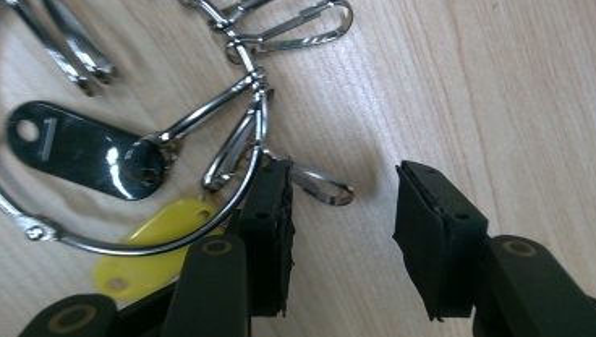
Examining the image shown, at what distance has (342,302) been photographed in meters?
0.133

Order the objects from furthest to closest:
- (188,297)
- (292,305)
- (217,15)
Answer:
(292,305), (217,15), (188,297)

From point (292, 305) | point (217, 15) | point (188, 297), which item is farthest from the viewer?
point (292, 305)

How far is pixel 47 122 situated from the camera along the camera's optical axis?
0.107 m

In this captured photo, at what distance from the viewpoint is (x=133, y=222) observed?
0.394ft

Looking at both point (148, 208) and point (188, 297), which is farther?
point (148, 208)

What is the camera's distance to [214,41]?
108 mm

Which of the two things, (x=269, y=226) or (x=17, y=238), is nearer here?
(x=269, y=226)

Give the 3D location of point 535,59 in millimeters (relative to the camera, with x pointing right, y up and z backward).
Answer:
(82, 38, -116)

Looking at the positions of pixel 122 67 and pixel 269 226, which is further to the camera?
pixel 122 67

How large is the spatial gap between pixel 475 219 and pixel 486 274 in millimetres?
11

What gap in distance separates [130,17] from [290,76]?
5.0 cm

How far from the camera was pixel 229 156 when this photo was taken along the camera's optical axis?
0.115 m

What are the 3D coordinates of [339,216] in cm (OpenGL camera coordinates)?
(1.5, -1.7, -12.5)

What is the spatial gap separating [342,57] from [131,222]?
0.088m

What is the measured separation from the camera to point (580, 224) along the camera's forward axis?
133 mm

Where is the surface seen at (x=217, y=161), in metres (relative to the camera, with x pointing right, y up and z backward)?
(-0.026, 0.002, -0.115)

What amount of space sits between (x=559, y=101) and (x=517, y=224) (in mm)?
48

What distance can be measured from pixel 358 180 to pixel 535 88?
2.77 inches

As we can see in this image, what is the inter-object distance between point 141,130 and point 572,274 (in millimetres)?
173

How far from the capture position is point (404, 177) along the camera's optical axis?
3.62 inches

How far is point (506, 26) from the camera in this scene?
0.113 metres

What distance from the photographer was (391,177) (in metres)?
0.123
